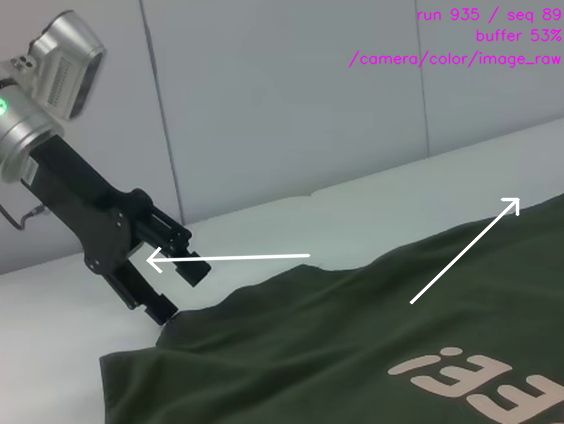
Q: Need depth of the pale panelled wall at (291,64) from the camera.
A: approx. 100.3 cm
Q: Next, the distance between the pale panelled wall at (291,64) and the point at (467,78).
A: approx. 29.1 cm
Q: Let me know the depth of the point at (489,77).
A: approx. 116.0 cm
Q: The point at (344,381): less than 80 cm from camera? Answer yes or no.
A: yes
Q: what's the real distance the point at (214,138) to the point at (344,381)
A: approx. 55.4 cm
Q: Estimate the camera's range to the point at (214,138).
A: approx. 96.9 cm
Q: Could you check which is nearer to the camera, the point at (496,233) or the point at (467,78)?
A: the point at (496,233)
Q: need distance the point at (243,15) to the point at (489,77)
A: approx. 40.6 cm
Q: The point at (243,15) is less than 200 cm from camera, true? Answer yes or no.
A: yes
